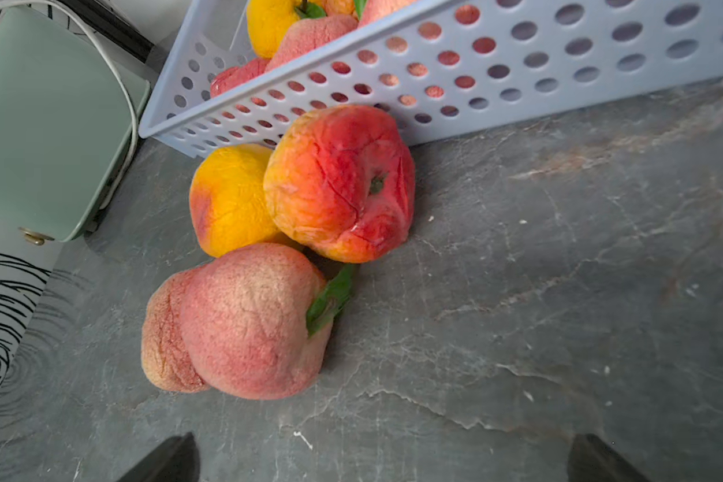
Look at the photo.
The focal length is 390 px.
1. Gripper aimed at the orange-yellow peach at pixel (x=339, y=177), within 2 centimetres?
nope
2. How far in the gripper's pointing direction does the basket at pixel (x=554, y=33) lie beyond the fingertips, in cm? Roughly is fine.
9
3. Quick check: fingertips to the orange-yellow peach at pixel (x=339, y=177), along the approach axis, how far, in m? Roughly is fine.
0.09
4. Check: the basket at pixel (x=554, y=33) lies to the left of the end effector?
nope
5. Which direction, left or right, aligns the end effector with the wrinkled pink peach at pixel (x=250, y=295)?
left
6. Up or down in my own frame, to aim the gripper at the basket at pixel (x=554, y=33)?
up
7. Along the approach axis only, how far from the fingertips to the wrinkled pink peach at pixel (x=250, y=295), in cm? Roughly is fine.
7
